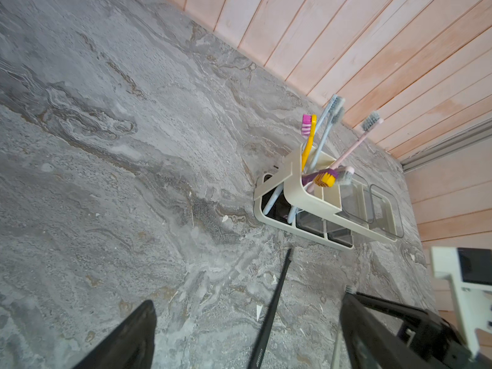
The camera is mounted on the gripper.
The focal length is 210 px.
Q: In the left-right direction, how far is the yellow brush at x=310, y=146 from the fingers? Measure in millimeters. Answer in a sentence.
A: To be in line with the yellow brush at x=310, y=146, the fingertips should slide 75 millimetres right.
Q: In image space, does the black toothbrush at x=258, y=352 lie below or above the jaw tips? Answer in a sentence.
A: In the photo, the black toothbrush at x=258, y=352 is below the jaw tips.
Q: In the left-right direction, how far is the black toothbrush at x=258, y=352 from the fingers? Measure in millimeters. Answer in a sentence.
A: To be in line with the black toothbrush at x=258, y=352, the fingertips should slide 14 millimetres right.
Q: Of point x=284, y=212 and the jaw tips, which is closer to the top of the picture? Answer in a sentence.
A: Point x=284, y=212 is nearer the top of the picture than the jaw tips.
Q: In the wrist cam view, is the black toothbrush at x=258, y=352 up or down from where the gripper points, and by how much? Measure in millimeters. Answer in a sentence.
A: On the wrist cam picture, the black toothbrush at x=258, y=352 is away from where the fingers aim, vertically, by 212 millimetres down.
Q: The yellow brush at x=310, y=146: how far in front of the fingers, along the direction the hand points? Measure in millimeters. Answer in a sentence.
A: Along the tool axis, the yellow brush at x=310, y=146 sits beyond the tool tip by 182 millimetres.
